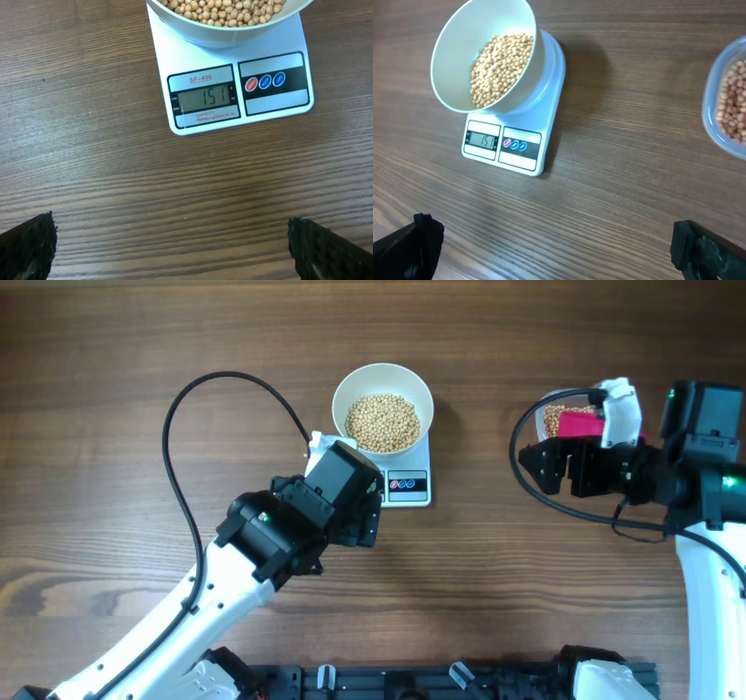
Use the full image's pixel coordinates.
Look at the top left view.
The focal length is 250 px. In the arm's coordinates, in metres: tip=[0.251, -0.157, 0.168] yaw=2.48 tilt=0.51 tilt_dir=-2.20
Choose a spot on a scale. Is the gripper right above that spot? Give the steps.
Scale: pixel (235, 92)
Spot straight below the gripper: (180, 181)
Error right in the image ≈ 0.055 m
Error up in the image ≈ 0.092 m
Image right, in the arm's axes = (cos(yaw), sin(yaw)) = (cos(2.48), sin(2.48)) = (-0.789, 0.614)
Image up, in the arm's axes = (-sin(yaw), cos(yaw)) = (-0.614, -0.789)
Move = error right × image right + error up × image up = 0.055 × (-0.789, 0.614) + 0.092 × (-0.614, -0.789) = (-0.100, -0.039) m
New position = tip + move = (0.251, -0.157) + (-0.100, -0.039) = (0.151, -0.196) m
Length of the move = √((-0.100)² + (-0.039)²) = 0.107 m
Lined up (within 0.02 m)? 0.107 ≥ 0.02, so no
